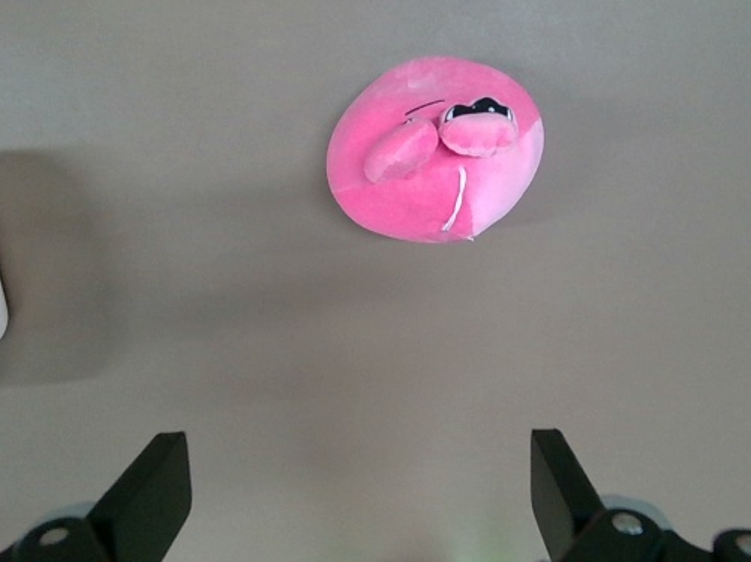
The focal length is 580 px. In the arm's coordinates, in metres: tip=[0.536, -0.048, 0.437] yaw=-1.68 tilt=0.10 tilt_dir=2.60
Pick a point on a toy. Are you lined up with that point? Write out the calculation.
Toy: pixel (436, 147)
Spot straight below the gripper: (398, 221)
Gap right in the image ~ 0.030 m
Gap up in the image ~ 0.063 m
Image right, in the arm's axes = (cos(yaw), sin(yaw)) = (cos(-1.68), sin(-1.68)) = (-0.109, -0.994)
Image up, in the arm's axes = (-sin(yaw), cos(yaw)) = (0.994, -0.109)
Move = gap right * image right + gap up * image up = 0.030 * (-0.109, -0.994) + 0.063 * (0.994, -0.109) = (0.059, -0.037) m
Goal = tip + move = (0.536, -0.048) + (0.059, -0.037) = (0.595, -0.085) m
Length of the move = sqrt(0.059**2 + (-0.037)**2) = 0.070 m
Lined up (within 0.02 m)? 0.070 >= 0.02, so no
